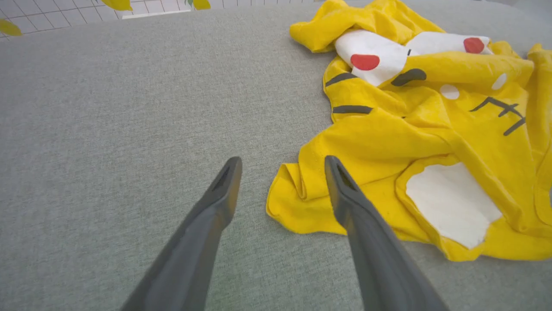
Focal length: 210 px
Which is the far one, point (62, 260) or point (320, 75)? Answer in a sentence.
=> The farther one is point (320, 75).
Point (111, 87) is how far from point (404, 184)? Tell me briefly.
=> Roughly 0.272 meters.
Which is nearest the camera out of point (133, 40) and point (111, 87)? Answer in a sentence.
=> The nearer one is point (111, 87).
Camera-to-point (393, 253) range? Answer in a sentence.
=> The camera is 0.066 meters from point (393, 253).
